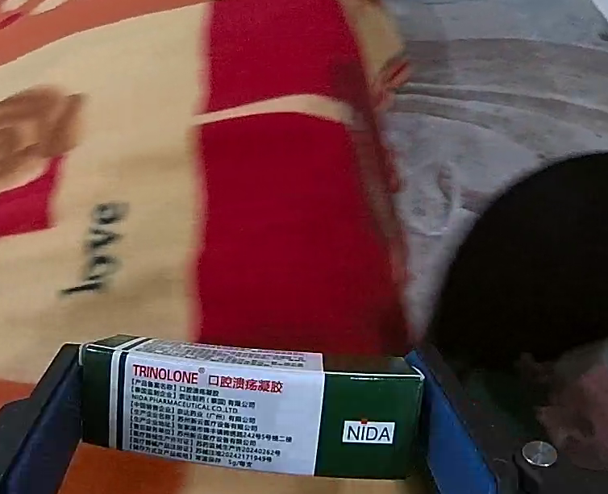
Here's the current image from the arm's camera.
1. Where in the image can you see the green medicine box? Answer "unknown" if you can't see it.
(253, 405)
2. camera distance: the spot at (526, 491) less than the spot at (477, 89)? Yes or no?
yes
